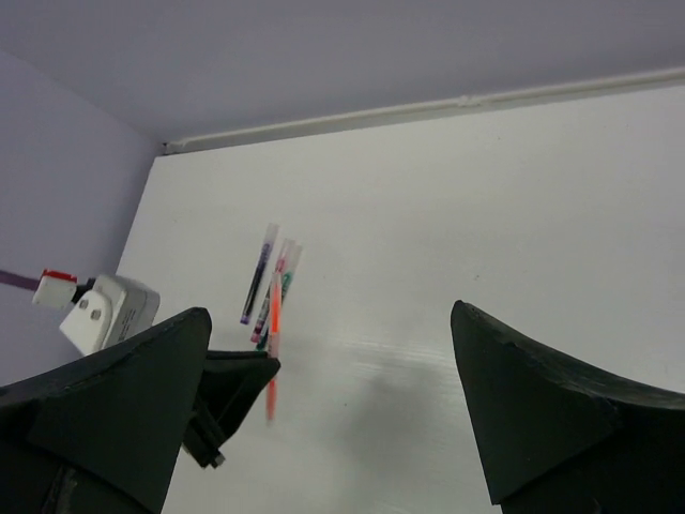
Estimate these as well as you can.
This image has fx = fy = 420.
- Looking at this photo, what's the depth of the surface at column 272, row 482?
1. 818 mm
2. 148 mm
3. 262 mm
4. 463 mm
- 4.
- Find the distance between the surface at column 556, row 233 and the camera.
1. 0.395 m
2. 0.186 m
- 1.
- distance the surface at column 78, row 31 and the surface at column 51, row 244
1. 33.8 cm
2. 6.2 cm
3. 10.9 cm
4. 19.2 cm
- 1.
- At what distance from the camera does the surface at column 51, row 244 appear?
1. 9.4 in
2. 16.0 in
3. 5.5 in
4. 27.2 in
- 4.
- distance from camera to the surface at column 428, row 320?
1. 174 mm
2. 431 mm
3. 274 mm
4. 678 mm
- 2.
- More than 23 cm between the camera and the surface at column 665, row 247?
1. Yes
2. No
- 1.
